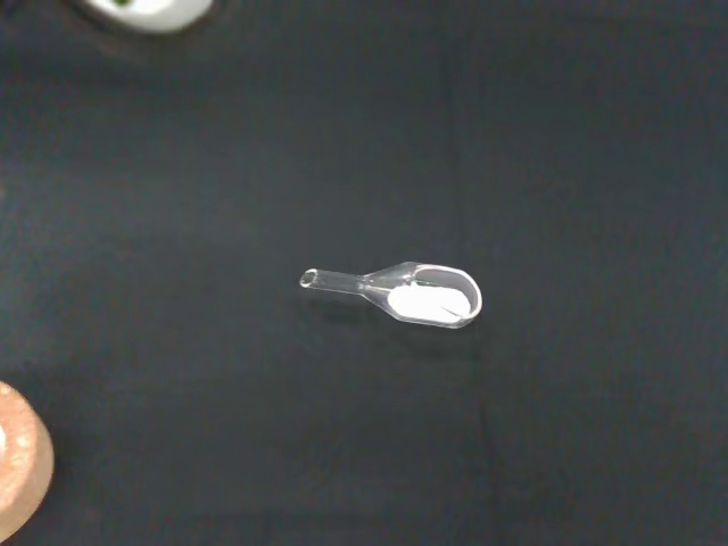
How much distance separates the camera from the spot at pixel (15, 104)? 459 mm
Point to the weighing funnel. (421, 294)
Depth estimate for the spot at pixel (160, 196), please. 435 mm
